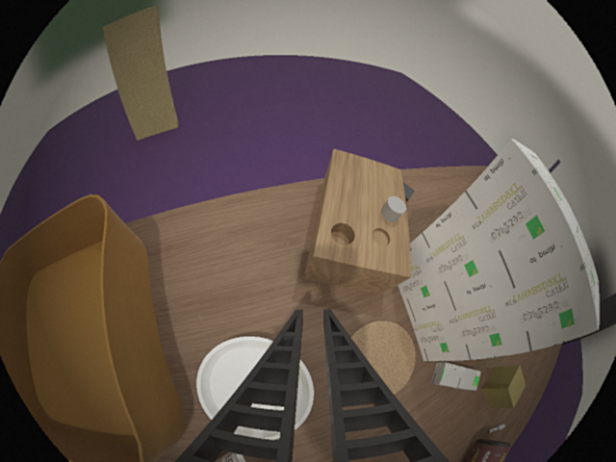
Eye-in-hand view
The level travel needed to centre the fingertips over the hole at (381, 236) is 11 cm.
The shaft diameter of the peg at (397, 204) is 2 cm.
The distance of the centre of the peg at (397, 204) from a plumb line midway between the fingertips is 14 cm.
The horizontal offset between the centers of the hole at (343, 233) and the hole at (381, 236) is 4 cm.
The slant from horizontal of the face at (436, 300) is 90 degrees.
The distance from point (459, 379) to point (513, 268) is 18 cm.
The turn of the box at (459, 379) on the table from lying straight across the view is 25 degrees.
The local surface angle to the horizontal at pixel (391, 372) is 0 degrees.
